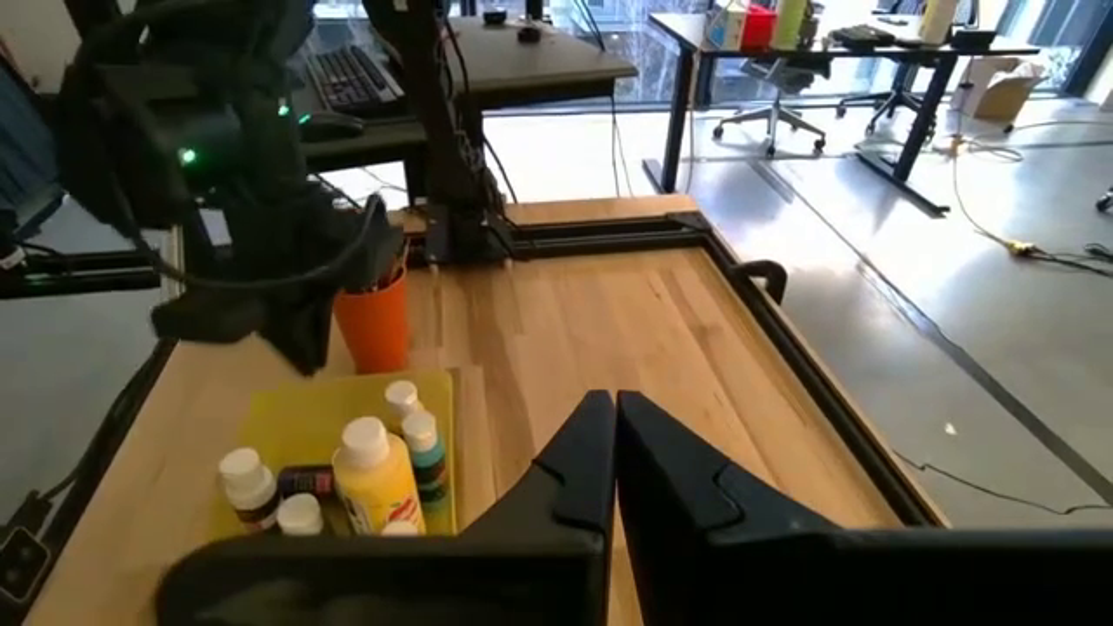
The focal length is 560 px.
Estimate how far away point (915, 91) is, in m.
3.841
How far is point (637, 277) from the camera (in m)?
0.821
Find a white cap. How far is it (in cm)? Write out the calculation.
Location: (299, 510)
Endpoints: (277, 514), (320, 514)
Apparent size = 320 - 277 = 43 px
Actual size ≈ 3.0 cm
Distance from the camera = focal length * actual size / apparent size = 560 * 3.0 / 43 = 39.1 cm
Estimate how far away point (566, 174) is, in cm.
312.3
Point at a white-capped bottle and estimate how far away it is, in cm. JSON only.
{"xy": [253, 496], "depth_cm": 42.6}
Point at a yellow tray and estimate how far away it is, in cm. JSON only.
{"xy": [299, 416], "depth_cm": 52.7}
